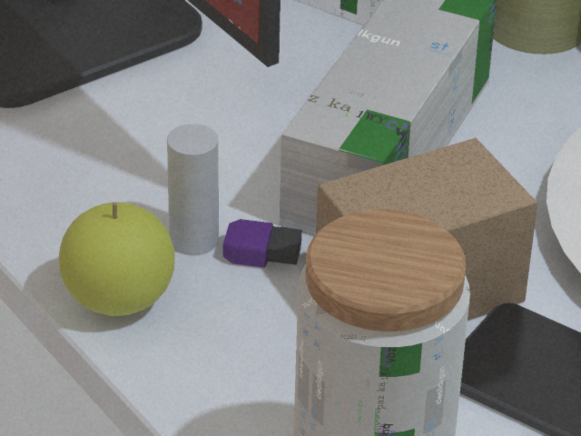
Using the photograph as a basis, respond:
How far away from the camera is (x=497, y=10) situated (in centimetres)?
134.6

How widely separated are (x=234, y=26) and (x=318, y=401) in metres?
0.26

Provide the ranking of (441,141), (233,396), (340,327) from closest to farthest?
(340,327) → (233,396) → (441,141)

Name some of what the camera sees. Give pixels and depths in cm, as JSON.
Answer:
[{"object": "box", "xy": [387, 97], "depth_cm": 118.7}, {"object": "cylinder", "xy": [193, 188], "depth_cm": 114.7}]

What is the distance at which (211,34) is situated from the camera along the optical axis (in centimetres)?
135.9

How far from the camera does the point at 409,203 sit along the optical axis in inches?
43.37

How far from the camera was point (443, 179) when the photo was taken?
1119 mm

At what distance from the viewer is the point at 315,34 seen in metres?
1.36

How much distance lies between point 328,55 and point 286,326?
0.27 meters

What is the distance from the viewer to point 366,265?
0.95 m

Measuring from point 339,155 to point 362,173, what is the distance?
1.22 inches

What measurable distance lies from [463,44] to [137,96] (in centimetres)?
21.9

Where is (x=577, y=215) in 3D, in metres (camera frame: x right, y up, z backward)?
(0.171, 0.001, -1.190)

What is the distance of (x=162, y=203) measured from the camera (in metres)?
1.22

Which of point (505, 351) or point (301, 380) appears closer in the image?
point (301, 380)

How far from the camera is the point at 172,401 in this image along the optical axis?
3.555ft

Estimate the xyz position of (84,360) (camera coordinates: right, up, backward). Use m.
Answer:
(-0.114, -0.079, -1.111)

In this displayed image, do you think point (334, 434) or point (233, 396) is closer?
point (334, 434)
